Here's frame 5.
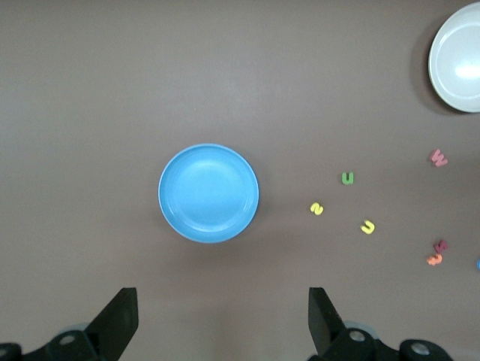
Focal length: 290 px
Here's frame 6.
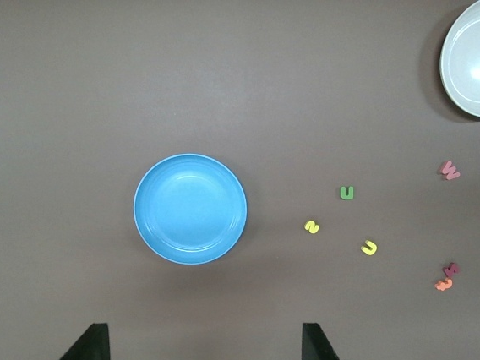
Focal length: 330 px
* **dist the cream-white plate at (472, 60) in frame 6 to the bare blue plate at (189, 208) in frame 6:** 21.8 inches
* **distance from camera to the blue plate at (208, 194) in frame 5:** 23.4 inches
